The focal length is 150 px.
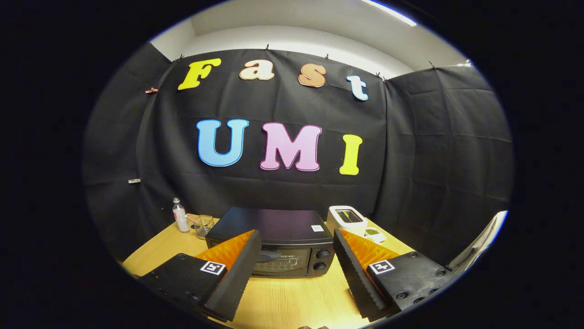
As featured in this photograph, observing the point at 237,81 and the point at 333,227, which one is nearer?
the point at 333,227

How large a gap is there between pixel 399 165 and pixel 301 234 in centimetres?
100.6

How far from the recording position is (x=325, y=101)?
0.890 m

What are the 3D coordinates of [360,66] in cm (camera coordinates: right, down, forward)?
(59.1, -109.9, 94.8)

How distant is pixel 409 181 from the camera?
869 mm

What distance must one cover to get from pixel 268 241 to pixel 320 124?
0.814m

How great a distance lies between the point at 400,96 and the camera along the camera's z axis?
88.6 cm

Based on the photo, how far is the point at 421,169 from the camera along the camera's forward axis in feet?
2.556

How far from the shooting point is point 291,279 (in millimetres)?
321

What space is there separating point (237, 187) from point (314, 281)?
2.231ft

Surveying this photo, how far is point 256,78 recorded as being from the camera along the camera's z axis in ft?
2.492

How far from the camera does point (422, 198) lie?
2.478 ft

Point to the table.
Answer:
[292,297]

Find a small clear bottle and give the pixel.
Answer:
(180, 216)

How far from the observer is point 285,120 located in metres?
0.840

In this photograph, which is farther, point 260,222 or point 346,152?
point 346,152

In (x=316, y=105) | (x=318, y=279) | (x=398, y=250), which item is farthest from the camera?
(x=316, y=105)

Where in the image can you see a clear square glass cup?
[205,226]

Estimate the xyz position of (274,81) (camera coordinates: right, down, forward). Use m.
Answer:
(-0.139, -0.654, 0.792)

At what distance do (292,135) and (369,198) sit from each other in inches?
30.51

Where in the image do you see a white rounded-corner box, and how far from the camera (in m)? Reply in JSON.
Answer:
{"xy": [347, 218], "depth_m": 0.512}
